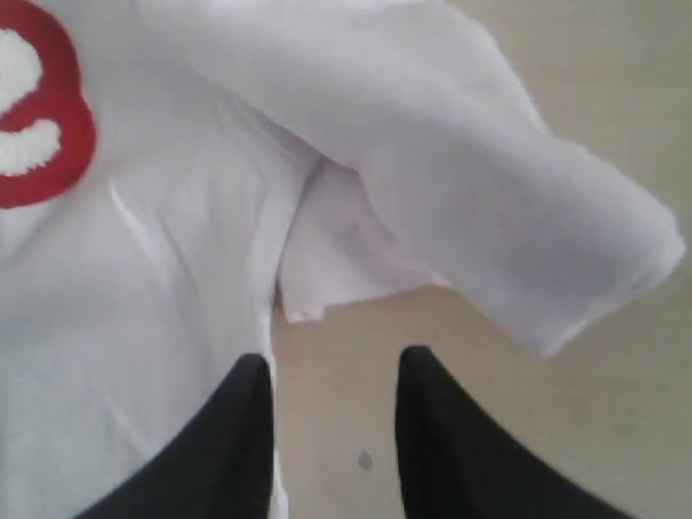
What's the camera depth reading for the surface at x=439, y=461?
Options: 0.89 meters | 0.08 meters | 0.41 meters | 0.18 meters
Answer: 0.08 meters
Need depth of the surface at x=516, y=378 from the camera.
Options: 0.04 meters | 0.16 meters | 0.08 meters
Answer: 0.16 meters
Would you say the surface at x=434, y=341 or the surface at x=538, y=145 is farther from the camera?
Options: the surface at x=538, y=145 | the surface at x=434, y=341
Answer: the surface at x=434, y=341
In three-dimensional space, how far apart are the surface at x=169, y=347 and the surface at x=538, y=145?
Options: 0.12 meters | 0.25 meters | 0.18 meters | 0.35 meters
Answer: 0.12 meters
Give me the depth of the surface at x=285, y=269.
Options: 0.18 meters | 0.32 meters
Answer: 0.18 meters
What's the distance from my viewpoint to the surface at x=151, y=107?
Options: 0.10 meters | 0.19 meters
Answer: 0.19 meters
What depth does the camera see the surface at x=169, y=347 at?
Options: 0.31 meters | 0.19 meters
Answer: 0.19 meters
